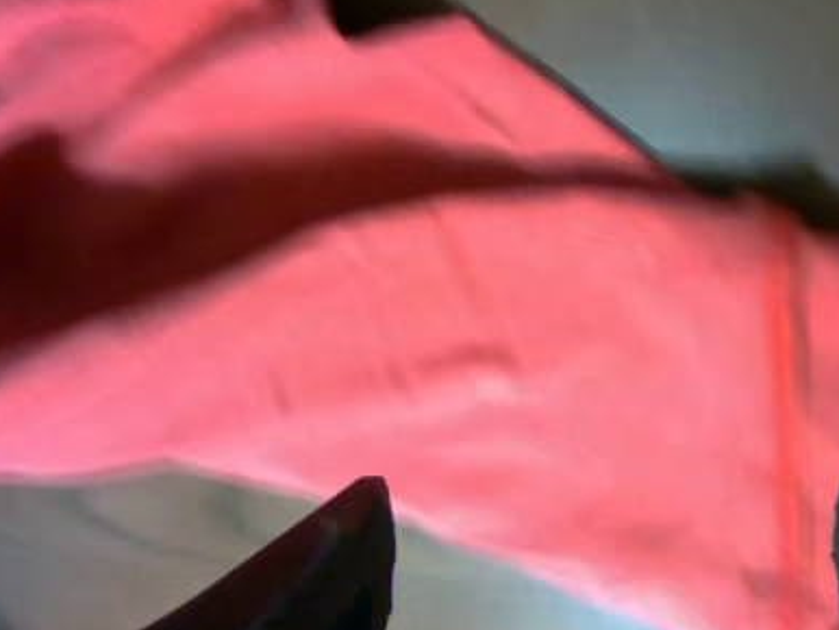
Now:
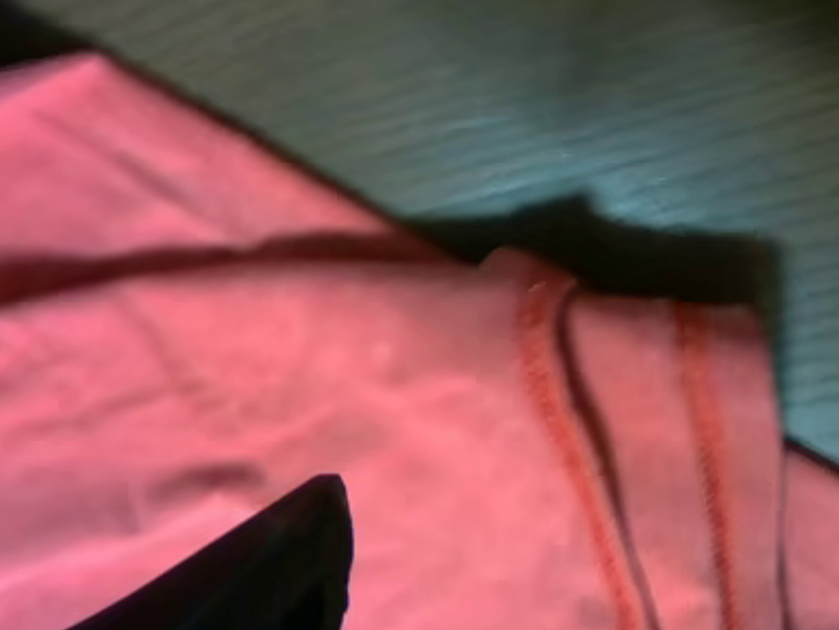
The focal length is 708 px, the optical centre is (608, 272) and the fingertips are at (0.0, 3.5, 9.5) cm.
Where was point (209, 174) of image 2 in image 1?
[524, 111]
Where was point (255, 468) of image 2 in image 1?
[512, 350]
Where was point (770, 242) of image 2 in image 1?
out of view
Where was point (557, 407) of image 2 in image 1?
[774, 313]
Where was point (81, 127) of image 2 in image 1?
[437, 67]
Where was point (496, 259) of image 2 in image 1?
[738, 197]
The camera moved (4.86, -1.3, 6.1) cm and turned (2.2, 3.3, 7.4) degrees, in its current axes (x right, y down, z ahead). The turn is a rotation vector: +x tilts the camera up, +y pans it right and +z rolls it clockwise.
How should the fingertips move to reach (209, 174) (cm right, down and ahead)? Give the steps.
Same point in image 1: (524, 111)
Lens distortion: small
Corrected for the turn = (524, 111) rotated by (-2.2, -3.3, -7.4) degrees = (465, 153)
Shift in x = 465 − 209 = 256 px
Pixels from centre = 465 − 608 = -143 px
Depth = (focal length × move right − pixels from centre × move ahead) ÷ shift = (708 × 4.86 − (-143) × 6.1) ÷ 256 = (3440.88 − (-872.3)) ÷ 256 = 4313.18 ÷ 256 = 16.8 cm
Right of the camera = (x − centre x) × depth ÷ focal length = (209 − 608) × 16.8 ÷ 708 = -9.5 cm
Down from the camera = (y − centre y) × depth ÷ focal length = (174 − 272) × 16.8 ÷ 708 = -2.3 cm
From the fingertips = (right, down, depth) − fingertips = (-9.5, -2.3, 16.8) − (0.0, 3.5, 9.5) = (-9.5, -5.8, 7.3) cm
Would closing now pinch that exact spot? no
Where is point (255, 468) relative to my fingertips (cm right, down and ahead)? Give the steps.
Same point in image 1: (512, 350)
Lens distortion: small
Corrected for the turn = (512, 350) rotated by (-2.2, -3.3, -7.4) degrees = (482, 393)
Shift in x = 482 − 255 = 227 px
Pixels from centre = 482 − 608 = -126 px
Depth = (focal length × move right − pixels from centre × move ahead) ÷ shift = (708 × 4.86 − (-126) × 6.1) ÷ 227 = (3440.88 − (-768.6)) ÷ 227 = 4209.48 ÷ 227 = 18.5 cm
Right of the camera = (x − centre x) × depth ÷ focal length = (255 − 608) × 18.5 ÷ 708 = -9.2 cm
Down from the camera = (y − centre y) × depth ÷ focal length = (468 − 272) × 18.5 ÷ 708 = 5.1 cm
From the fingertips = (right, down, depth) − fingertips = (-9.2, 5.1, 18.5) − (0.0, 3.5, 9.5) = (-9.2, 1.6, 9.0) cm
Would closing now pinch that exact spot? no
